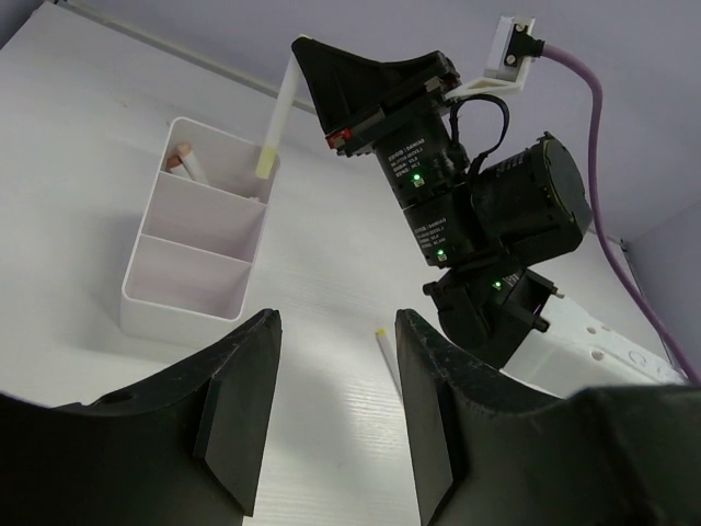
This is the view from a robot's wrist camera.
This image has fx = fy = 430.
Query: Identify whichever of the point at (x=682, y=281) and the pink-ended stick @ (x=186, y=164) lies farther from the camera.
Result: the point at (x=682, y=281)
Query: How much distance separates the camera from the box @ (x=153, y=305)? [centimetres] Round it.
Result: 33cm
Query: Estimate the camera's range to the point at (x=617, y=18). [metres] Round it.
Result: 0.60m
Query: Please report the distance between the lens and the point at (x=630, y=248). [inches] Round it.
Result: 40in
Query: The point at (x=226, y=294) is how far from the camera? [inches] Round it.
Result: 16in
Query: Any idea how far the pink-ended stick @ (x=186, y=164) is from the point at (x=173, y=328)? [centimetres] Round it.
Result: 15cm
